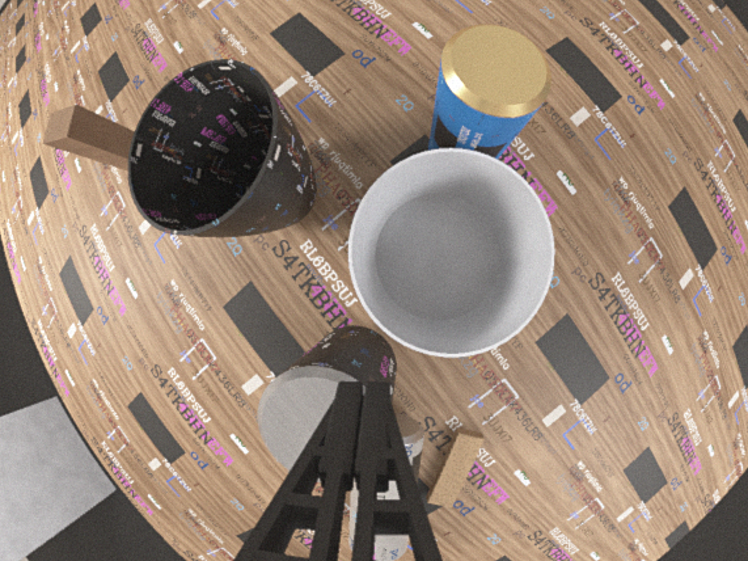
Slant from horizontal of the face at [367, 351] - 90°
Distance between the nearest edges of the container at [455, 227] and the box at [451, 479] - 9.2cm
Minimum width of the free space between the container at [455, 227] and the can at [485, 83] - 0.8cm
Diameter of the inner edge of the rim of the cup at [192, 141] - 8.8cm
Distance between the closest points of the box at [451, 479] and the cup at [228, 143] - 20.7cm
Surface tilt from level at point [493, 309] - 88°
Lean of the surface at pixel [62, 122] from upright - 90°
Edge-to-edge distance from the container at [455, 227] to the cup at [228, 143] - 3.9cm
